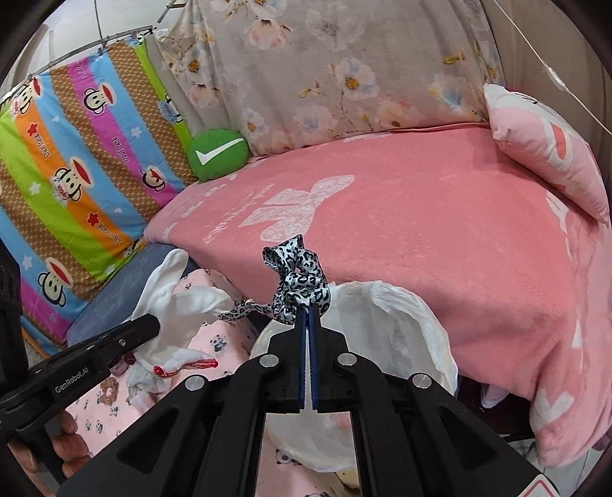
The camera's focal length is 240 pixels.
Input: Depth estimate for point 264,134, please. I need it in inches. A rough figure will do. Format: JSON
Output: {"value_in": 41}
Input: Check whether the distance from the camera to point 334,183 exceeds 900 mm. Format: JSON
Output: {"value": false}
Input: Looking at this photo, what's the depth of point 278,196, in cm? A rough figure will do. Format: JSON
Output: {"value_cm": 63}
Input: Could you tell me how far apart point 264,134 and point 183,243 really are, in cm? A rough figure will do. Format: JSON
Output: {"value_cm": 68}
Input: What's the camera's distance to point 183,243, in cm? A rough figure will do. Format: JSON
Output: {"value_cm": 71}
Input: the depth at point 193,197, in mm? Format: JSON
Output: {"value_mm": 1012}
